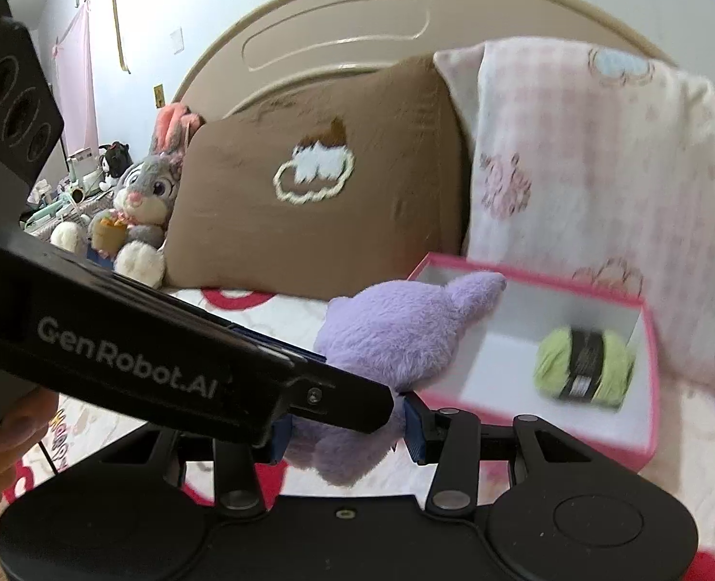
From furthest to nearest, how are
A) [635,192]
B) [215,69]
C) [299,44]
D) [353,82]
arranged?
1. [215,69]
2. [299,44]
3. [353,82]
4. [635,192]

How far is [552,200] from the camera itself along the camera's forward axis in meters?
0.346

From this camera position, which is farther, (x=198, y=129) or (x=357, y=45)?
(x=198, y=129)

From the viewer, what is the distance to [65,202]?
3.509ft

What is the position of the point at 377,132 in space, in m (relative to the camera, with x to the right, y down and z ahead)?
(0.027, -0.204, 0.431)

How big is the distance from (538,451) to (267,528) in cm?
5.9

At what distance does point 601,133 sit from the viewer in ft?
0.933

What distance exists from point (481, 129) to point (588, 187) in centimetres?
14.0

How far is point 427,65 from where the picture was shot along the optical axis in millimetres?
383

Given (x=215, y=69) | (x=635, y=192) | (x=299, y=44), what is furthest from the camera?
(x=215, y=69)

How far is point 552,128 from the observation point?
0.313 m

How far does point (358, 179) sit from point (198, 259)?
0.379 metres

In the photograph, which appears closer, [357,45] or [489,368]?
[489,368]

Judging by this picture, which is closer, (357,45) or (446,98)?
(446,98)

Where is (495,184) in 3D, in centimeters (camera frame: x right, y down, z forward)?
(16.0, -12.6, 38.5)

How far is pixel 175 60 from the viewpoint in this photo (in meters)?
0.835

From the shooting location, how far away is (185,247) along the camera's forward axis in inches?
26.15

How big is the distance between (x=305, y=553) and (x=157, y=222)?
0.865 m

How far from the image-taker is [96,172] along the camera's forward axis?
4.091 ft

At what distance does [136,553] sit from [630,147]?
439 mm

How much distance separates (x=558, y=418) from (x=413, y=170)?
0.339m

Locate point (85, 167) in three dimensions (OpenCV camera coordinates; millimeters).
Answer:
(-1225, -590, 1219)

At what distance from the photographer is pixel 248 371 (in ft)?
0.206
